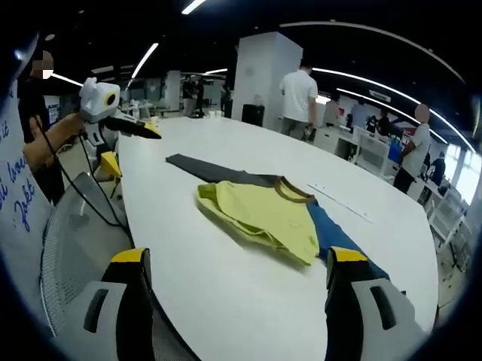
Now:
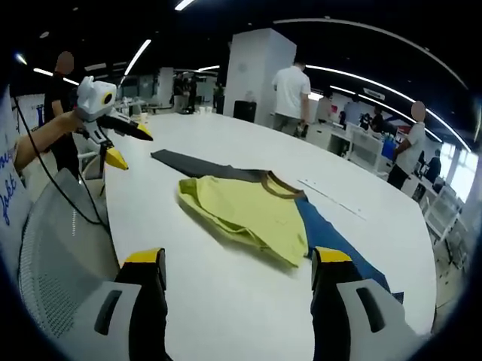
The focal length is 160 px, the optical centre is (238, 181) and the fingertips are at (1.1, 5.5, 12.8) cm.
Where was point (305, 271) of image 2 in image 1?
[317, 269]
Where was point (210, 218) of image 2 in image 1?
[230, 221]
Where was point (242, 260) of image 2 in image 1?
[260, 260]
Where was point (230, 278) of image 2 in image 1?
[249, 276]
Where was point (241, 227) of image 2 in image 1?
[260, 229]
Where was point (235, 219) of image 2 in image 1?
[253, 222]
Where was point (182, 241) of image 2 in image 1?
[202, 243]
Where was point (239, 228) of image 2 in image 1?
[258, 230]
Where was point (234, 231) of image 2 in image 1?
[253, 233]
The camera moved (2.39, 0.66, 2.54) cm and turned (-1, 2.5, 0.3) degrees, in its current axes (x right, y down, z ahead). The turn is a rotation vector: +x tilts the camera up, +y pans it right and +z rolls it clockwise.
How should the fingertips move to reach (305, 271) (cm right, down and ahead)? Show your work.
Same point in image 1: (317, 269)
Lens distortion: too large to triangulate
Estimated depth ≈ 24.0 cm
Right of the camera ≈ 12.2 cm
Down from the camera ≈ 16.6 cm
Offset = (right, down, depth) − fingertips = (12.2, 16.6, 24.0) − (1.1, 5.5, 12.8) = (11.1, 11.1, 11.2) cm
Between the fingers? no
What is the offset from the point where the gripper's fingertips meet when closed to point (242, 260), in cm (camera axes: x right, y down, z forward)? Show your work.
Same point in image 1: (260, 260)
Lens distortion: too large to triangulate
Estimated depth ≈ 25.8 cm
Right of the camera ≈ 0.8 cm
Down from the camera ≈ 14.1 cm
Offset = (right, down, depth) − fingertips = (0.8, 14.1, 25.8) − (1.1, 5.5, 12.8) = (-0.3, 8.6, 13.0) cm
Between the fingers? no
